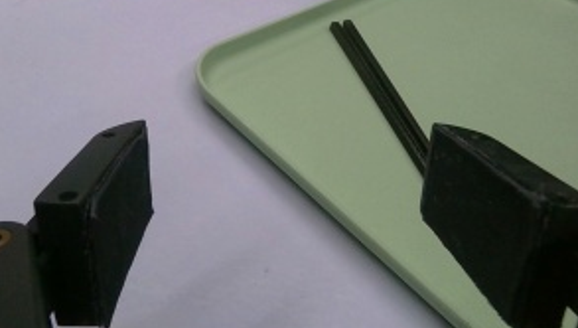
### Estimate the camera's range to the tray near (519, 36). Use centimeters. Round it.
36 cm.

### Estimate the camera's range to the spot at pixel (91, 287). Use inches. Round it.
3 in.

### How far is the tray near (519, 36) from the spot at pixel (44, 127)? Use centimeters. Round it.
36 cm.

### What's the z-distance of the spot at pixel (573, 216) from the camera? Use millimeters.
75 mm.

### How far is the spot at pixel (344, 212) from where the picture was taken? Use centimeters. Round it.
20 cm.

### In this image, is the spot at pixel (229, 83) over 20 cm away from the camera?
Yes.

